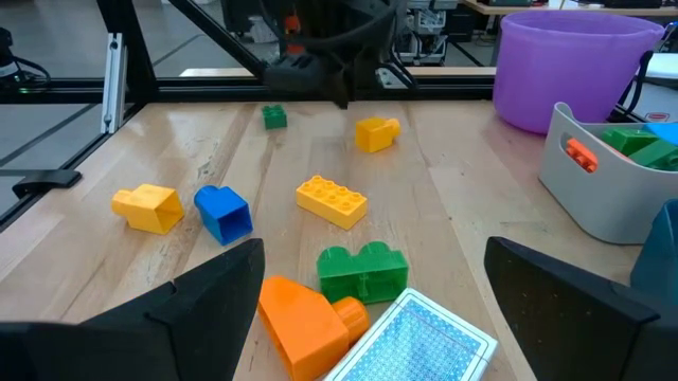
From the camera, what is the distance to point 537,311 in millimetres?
81

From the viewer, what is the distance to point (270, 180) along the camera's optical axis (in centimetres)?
38.3

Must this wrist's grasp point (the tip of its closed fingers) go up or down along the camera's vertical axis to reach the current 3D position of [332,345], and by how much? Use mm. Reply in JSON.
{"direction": "down", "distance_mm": 70}

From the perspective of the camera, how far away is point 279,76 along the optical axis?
330mm

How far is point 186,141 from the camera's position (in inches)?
17.95

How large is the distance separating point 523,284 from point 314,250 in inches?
8.81

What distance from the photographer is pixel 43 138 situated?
2.133 m

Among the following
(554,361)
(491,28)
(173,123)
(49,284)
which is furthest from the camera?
(491,28)

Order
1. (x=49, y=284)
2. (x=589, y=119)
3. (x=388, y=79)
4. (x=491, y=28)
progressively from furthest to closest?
(x=491, y=28) > (x=388, y=79) > (x=589, y=119) > (x=49, y=284)

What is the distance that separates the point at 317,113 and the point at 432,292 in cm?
35.0

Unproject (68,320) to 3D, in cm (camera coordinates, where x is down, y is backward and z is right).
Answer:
(9.1, -24.1, -19.3)

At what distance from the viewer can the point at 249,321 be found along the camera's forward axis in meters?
0.094

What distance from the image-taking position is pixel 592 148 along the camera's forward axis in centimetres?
29.2

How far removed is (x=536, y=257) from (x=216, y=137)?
0.449 m

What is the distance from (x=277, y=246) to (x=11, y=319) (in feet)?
0.633

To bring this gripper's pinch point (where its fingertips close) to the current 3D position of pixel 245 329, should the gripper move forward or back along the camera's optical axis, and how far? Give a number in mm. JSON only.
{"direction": "back", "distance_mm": 18}

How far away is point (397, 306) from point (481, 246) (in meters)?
0.113

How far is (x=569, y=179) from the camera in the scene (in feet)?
1.074

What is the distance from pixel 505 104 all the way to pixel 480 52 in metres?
3.489

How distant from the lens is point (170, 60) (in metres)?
3.068

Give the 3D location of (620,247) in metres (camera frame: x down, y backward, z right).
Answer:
(0.048, -0.299, 0.246)

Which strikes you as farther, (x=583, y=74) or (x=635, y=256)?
(x=583, y=74)

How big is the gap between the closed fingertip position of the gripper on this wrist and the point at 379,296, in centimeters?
15.5

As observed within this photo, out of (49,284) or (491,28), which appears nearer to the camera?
(49,284)

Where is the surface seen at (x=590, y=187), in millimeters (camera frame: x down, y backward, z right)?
(-4, -299, 220)

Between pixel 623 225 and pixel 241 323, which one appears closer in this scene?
pixel 241 323

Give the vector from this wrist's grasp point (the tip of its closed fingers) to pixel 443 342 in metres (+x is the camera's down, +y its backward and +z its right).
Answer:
(0.074, -0.102, 0.053)
